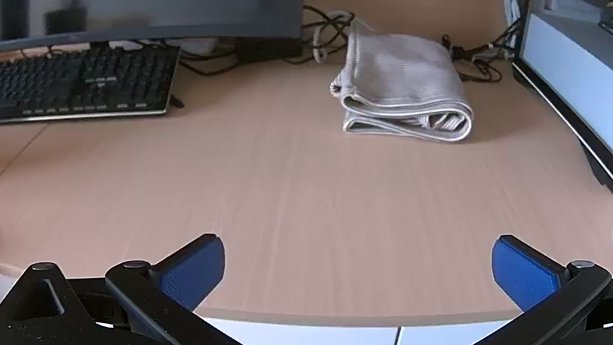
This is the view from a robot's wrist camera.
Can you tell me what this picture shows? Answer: A two-fingered gripper with blue pads faces a light wood-coloured desk holding a black keyboard, the lower part of a monitor, a folded grey cloth and some tangled cables.
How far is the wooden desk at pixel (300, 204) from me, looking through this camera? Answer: 394 mm
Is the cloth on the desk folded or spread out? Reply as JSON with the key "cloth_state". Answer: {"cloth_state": "folded"}
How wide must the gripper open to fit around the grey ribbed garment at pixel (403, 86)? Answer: 162 mm
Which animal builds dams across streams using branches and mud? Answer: The beaver
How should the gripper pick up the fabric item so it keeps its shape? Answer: Grip all its layers together firmly and lift it slowly while keeping it level.
